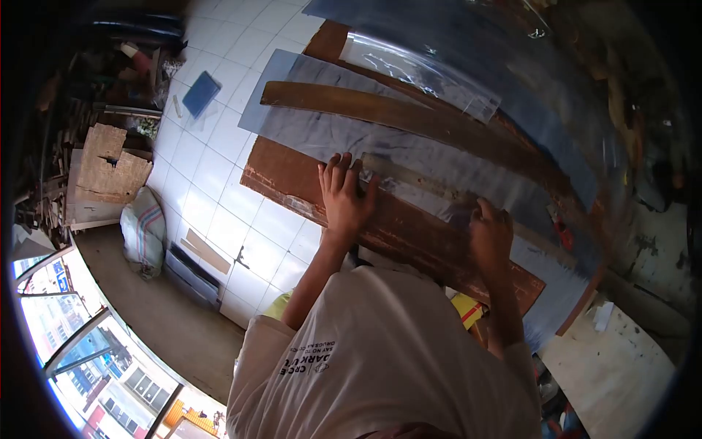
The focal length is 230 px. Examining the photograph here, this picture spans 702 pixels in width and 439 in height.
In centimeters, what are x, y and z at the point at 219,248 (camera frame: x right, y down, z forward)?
(-113.8, 18.6, 156.1)

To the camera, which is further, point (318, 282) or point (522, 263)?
point (522, 263)

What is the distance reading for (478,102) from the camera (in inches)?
13.79

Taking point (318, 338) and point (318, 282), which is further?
point (318, 282)

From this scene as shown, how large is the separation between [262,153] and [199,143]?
1.488m

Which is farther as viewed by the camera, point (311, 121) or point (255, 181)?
point (255, 181)

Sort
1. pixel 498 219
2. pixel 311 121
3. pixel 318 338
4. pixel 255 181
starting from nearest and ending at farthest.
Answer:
1. pixel 318 338
2. pixel 498 219
3. pixel 311 121
4. pixel 255 181

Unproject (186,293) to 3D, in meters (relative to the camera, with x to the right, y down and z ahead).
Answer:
(-1.663, 0.649, 1.620)

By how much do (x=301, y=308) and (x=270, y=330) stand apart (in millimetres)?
71

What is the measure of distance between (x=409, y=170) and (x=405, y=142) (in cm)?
5.4

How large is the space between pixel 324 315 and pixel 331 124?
327mm

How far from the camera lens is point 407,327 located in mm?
247

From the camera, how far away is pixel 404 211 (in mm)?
442

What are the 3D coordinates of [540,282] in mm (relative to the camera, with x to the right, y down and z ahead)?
(527, 167, 494)

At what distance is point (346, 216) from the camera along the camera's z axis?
0.387 metres

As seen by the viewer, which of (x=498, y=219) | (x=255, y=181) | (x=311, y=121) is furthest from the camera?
(x=255, y=181)

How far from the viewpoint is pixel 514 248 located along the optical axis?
0.445 m

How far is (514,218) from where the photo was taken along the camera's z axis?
419mm

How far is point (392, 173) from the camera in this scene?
1.365 ft

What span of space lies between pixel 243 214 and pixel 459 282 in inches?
59.71

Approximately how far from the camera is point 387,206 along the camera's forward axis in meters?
0.444

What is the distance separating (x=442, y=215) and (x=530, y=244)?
26.3 centimetres

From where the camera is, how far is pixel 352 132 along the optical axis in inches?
15.68
